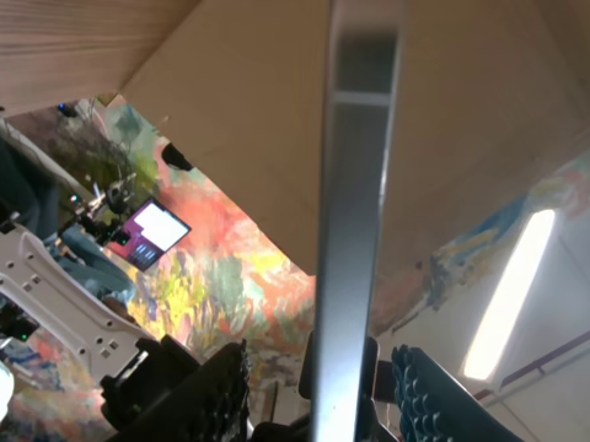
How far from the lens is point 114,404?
39.8 cm

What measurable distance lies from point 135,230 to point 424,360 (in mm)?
2424

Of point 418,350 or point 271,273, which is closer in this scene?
point 418,350

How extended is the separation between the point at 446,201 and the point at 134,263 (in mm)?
1947

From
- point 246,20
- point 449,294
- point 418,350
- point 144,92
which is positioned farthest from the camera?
point 449,294

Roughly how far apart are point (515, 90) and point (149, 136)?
1.974 m

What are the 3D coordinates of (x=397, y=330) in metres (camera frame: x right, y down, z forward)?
(0.870, 0.930, 3.299)

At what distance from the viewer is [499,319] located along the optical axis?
2428mm

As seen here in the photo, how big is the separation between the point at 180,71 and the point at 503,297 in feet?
7.741

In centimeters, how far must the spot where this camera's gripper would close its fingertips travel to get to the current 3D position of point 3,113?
64.0

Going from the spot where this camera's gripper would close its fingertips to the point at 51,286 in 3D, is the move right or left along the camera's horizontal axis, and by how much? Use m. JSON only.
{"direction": "left", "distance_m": 0.259}

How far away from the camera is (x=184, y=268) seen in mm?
2643

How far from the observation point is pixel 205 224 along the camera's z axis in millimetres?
2530

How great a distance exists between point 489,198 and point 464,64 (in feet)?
1.105

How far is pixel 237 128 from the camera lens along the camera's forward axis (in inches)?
35.42

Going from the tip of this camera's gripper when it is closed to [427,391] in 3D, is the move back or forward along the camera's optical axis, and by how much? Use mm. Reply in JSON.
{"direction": "back", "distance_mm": 22}

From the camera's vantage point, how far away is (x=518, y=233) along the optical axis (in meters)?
2.787

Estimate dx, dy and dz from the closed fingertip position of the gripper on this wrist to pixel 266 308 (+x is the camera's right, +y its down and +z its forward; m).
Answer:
(-0.207, 0.595, 2.783)

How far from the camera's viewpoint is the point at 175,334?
288.0 cm

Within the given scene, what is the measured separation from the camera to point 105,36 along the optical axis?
635 mm

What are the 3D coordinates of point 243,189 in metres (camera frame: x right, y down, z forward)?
(-0.120, -0.075, 0.971)

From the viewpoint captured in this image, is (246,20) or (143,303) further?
(143,303)

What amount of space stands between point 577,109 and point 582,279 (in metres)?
2.384

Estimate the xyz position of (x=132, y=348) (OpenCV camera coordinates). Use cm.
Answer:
(-16.7, 13.1, 42.4)

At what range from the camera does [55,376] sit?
2916mm

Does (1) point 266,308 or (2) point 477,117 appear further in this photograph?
(1) point 266,308

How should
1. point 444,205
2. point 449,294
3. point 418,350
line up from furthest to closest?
1. point 449,294
2. point 444,205
3. point 418,350
